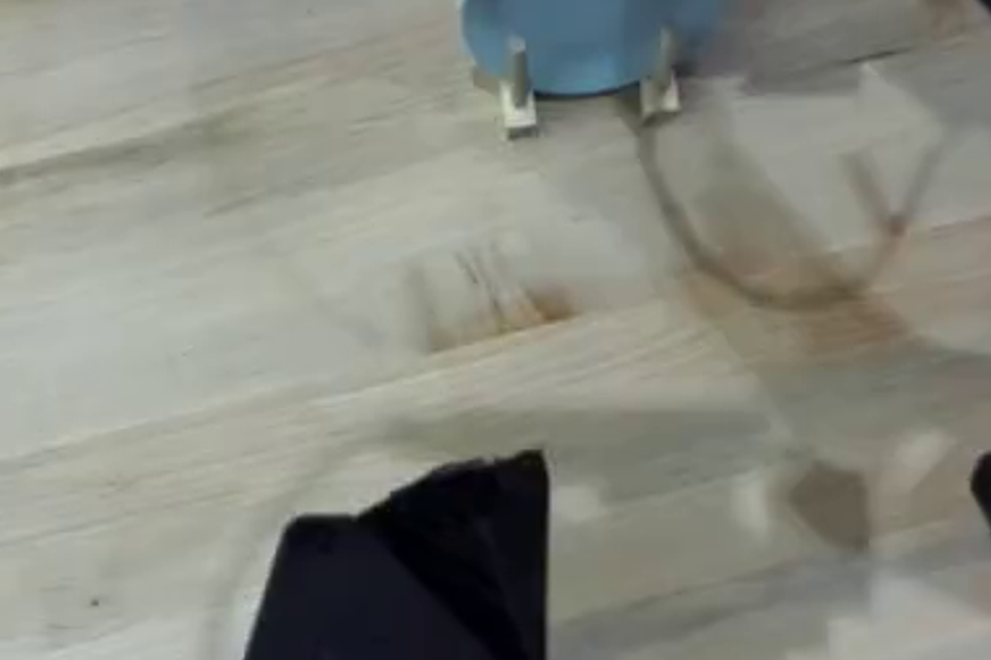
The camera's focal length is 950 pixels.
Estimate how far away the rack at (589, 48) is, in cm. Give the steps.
Physical size ≈ 10.6 cm
Opposite edges: (464, 33), (711, 33)
Apparent size = 711 - 464 = 247 px
Distance = focal length × physical size / apparent size = 950 × 10.6 / 247 = 40.8 cm
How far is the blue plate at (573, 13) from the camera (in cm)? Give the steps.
Physical size ≈ 10.8 cm
Opposite edges: (461, 15), (721, 11)
Apparent size = √((721 - 461)² + (15 - 11)²) = 260 px
Distance = focal length × physical size / apparent size = 950 × 10.8 / 260 = 39.5 cm
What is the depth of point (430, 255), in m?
0.456
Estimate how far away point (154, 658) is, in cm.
43.9
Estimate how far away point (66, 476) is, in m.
0.445
